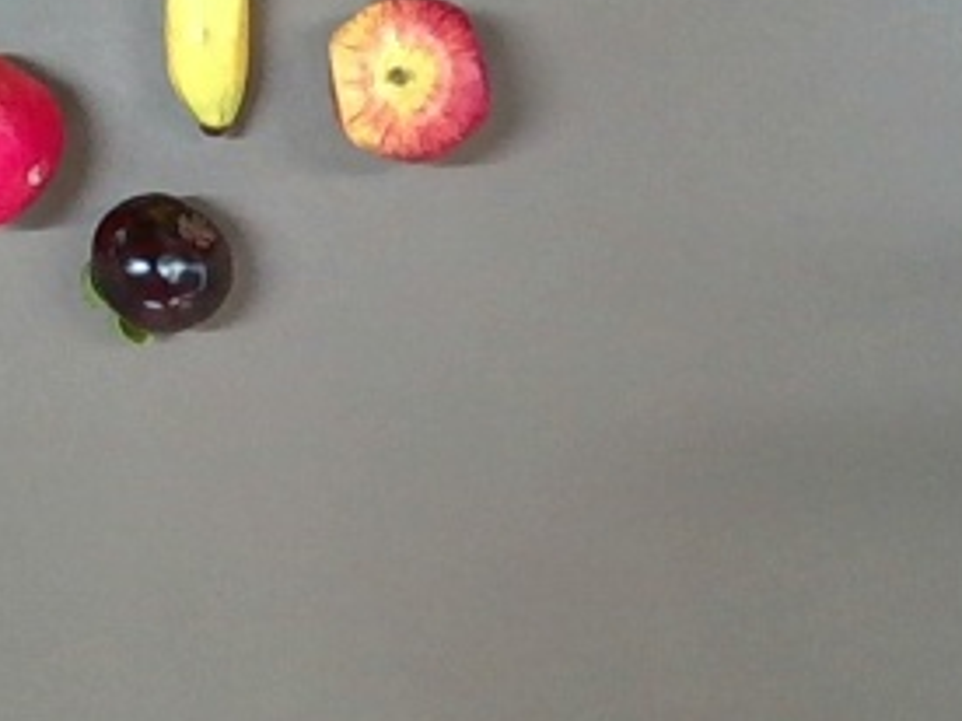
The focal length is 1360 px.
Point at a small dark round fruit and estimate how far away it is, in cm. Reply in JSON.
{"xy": [155, 271], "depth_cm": 56.9}
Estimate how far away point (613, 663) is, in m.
0.63
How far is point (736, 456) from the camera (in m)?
0.62
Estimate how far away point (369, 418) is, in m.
0.62
